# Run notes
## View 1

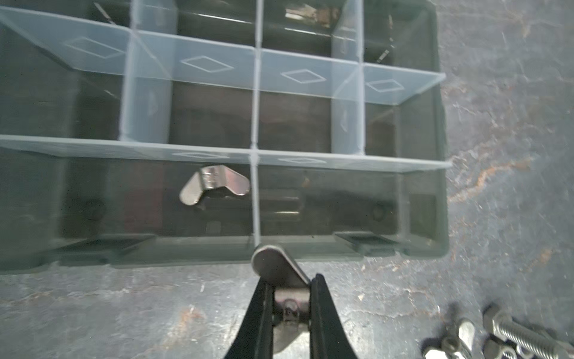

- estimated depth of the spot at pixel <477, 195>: 221 mm
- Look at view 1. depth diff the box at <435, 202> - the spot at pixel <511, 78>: -83 mm
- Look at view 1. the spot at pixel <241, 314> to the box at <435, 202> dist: 182 mm
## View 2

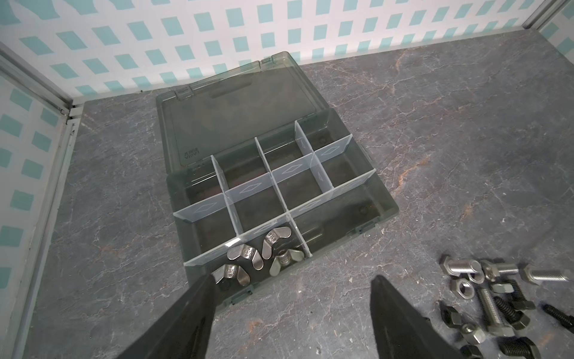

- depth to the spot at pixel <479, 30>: 547 mm
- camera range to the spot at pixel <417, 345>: 57 mm
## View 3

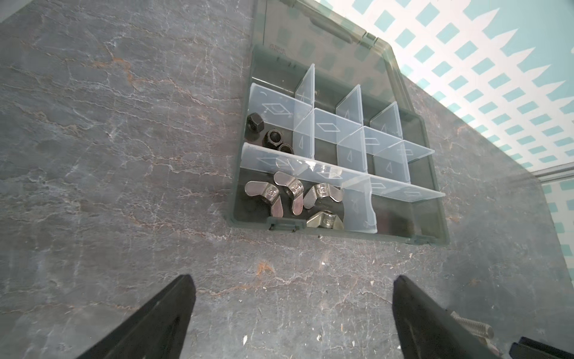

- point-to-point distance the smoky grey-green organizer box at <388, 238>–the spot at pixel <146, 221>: 252 mm
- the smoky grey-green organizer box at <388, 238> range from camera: 233 mm
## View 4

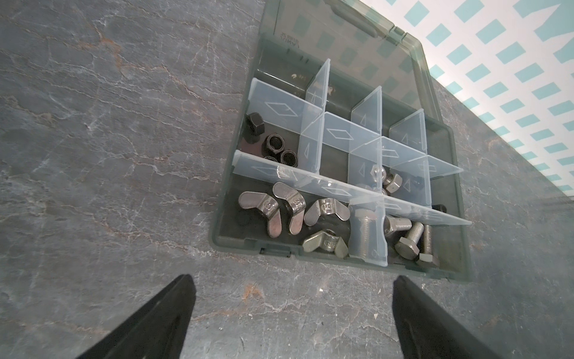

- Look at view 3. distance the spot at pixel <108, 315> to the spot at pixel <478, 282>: 516 mm
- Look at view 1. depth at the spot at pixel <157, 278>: 159 mm
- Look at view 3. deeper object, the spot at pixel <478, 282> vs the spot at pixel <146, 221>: the spot at pixel <478, 282>
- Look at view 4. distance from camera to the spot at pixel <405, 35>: 389 mm
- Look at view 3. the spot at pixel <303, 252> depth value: 236 mm
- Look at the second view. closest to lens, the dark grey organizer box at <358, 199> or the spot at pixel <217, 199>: the spot at pixel <217, 199>
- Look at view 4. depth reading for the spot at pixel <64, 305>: 139 mm
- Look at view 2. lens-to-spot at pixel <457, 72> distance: 458 mm
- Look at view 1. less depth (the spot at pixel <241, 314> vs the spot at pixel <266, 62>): the spot at pixel <266, 62>
